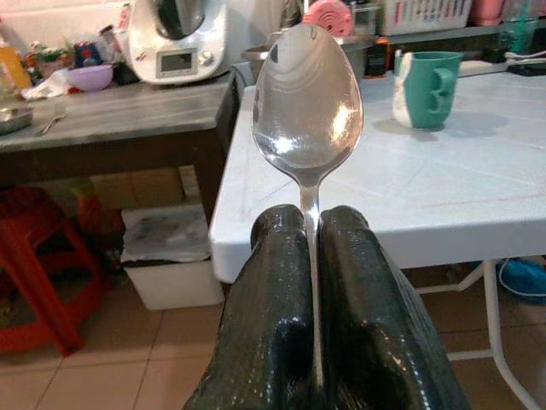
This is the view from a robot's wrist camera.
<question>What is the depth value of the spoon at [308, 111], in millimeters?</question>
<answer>122 mm</answer>
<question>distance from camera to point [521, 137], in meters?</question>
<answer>0.429 m</answer>
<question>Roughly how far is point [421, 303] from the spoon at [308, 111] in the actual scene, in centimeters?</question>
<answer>7.8 cm</answer>
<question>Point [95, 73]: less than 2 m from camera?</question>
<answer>Yes</answer>
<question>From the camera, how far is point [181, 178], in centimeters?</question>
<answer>124.4 cm</answer>
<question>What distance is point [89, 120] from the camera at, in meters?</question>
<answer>0.750 m</answer>
